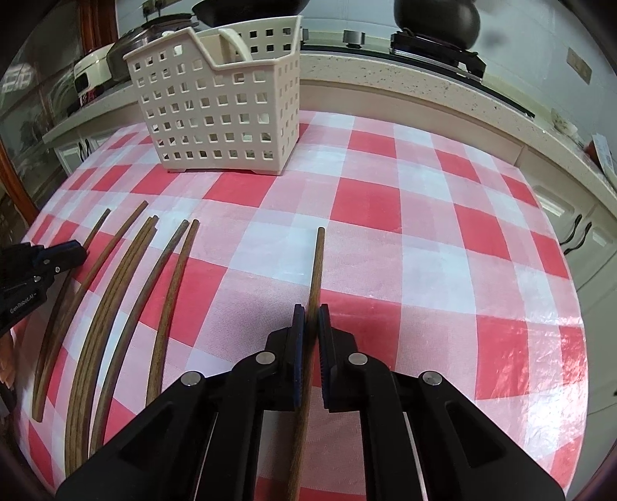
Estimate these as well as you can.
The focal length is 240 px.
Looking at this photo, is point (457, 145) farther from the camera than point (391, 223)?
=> Yep.
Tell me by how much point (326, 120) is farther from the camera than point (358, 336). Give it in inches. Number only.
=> 6.6
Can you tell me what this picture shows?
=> A black gripper works over a table with a pink, red and white checkered cloth, where several thin brown sticks and a pale plastic basket sit in a kitchen.
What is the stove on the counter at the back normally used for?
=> Cooking food
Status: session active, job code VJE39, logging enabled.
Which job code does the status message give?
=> The job code is VJE39.
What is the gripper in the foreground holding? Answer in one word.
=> Chopstick
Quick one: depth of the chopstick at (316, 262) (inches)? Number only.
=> 6.0
